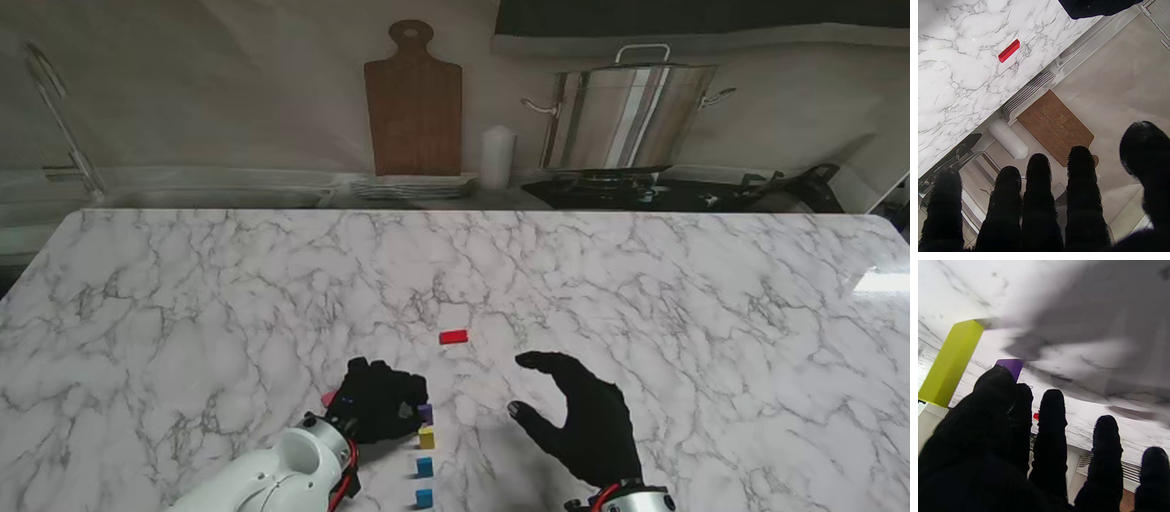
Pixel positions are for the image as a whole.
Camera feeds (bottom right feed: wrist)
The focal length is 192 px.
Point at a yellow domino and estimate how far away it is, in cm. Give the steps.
Location: (951, 361)
Edge pixels: (931, 403), (974, 319)
Apparent span = √((974 − 931)² + (403 − 319)²) = 94 px
Real span ≈ 4.3 cm
Depth = focal length × real span ÷ apparent span = 192 × 4.3 ÷ 94 = 8.8 cm
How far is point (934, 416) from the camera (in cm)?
91.3
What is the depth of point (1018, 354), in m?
0.11
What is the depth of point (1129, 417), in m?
0.14
